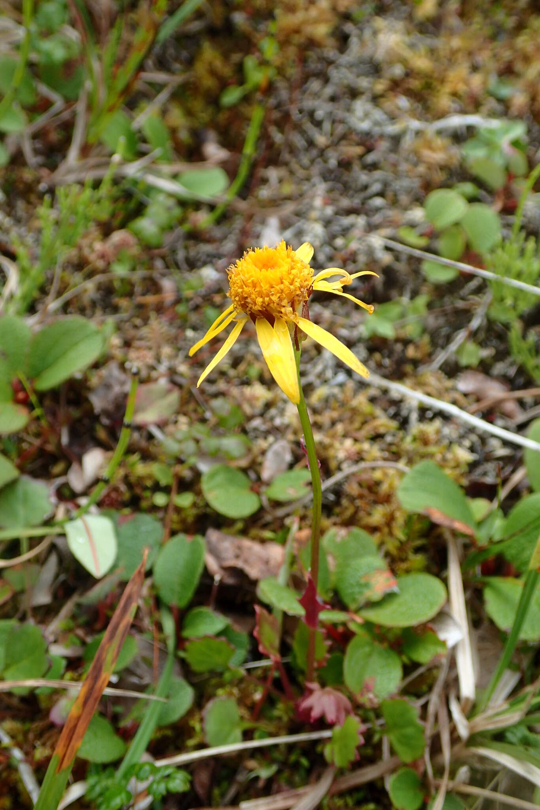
Can you tell how far the orange disc floret seen at (270, 282) is from the camera? Give it in cm. Answer: 14.0 centimeters
Tell me the distance between the yellow flower seen at (280, 309) and the brown dead leaf seen at (99, 671). Give it in cm. Answer: 7.6 centimeters
What's the depth of the dry grass blade seen at (464, 622) in this frame? Give it in cm. Answer: 17.8 centimeters
Give me the range from the camera to the yellow flower seen at (280, 309). Give it in cm. Answer: 13.9 centimeters
Using depth, how far is the dry grass blade seen at (464, 622) from the green flower stem seen at (317, 510)? Give it in cm. Answer: 6.1 centimeters
